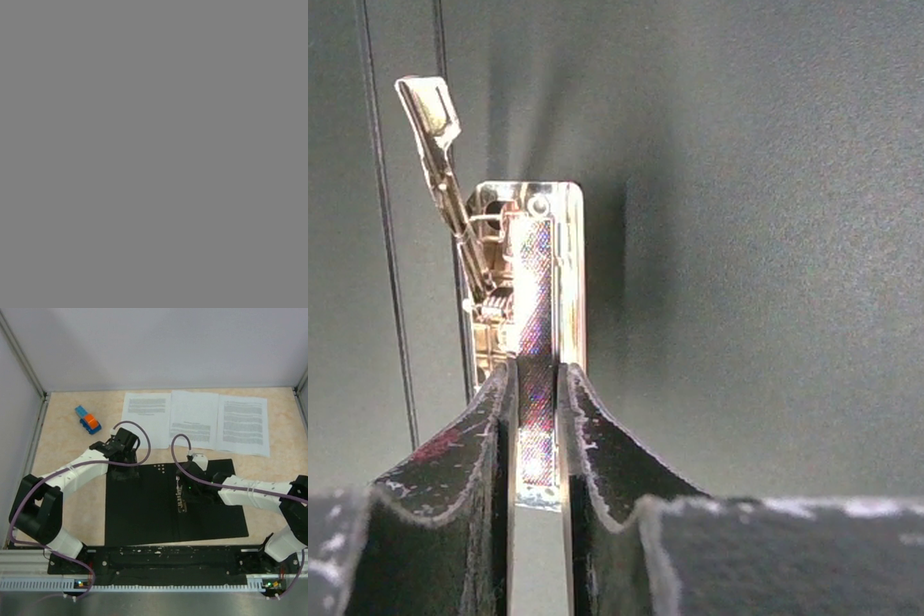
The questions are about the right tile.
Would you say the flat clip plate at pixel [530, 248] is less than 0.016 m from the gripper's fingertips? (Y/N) N.
